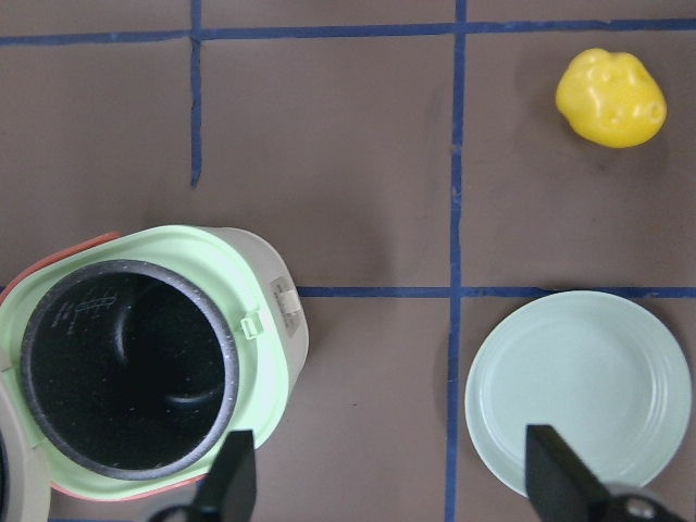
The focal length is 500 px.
- On the wrist camera, does the arm need to shift up or down to be pointed dead at the yellow pepper?
- up
- So is the yellow pepper left of the fingers, or right of them?
- right
- Please estimate how far the yellow pepper lies ahead of the gripper tips along its pointing axis.
- roughly 10.6 in
